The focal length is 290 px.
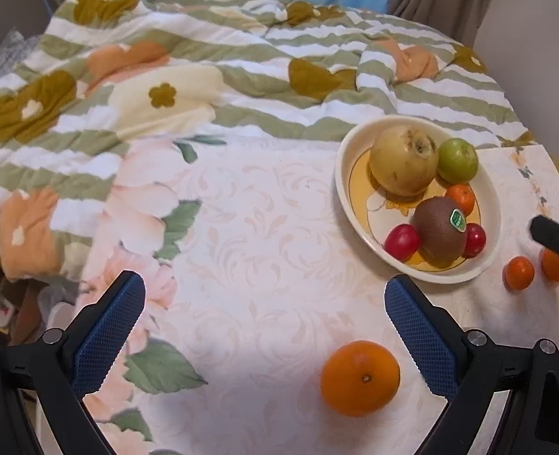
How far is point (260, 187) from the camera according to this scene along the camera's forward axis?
0.291m

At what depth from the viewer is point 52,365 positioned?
52 millimetres

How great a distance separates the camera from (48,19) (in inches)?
31.68

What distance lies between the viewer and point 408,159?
0.243 metres

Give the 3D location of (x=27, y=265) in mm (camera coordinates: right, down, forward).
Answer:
(-511, 98, 434)

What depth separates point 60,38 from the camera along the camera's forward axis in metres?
0.589

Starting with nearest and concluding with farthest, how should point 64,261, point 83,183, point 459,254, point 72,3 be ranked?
point 459,254, point 64,261, point 83,183, point 72,3

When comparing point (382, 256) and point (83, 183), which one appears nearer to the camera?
point (382, 256)

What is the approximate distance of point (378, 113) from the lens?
53.3 cm

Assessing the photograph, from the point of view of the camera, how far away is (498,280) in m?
0.252

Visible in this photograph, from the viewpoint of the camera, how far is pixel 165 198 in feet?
0.914

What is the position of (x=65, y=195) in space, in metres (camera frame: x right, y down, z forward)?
(-0.435, -0.052, 0.482)

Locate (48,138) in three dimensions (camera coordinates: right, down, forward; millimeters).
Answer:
(-588, -205, 550)

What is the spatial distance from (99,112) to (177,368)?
62.0 cm

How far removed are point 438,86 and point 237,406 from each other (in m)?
0.914

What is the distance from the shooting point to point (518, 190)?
31.1cm

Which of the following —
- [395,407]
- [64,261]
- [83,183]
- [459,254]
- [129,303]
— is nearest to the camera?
[129,303]

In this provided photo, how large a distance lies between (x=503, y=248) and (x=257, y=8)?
101.5 centimetres

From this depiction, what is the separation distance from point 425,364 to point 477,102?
2.962 feet

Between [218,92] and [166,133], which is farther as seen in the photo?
[218,92]

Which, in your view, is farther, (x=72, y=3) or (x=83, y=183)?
(x=72, y=3)

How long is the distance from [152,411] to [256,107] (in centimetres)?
59.5

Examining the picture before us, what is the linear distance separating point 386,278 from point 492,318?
13.3cm
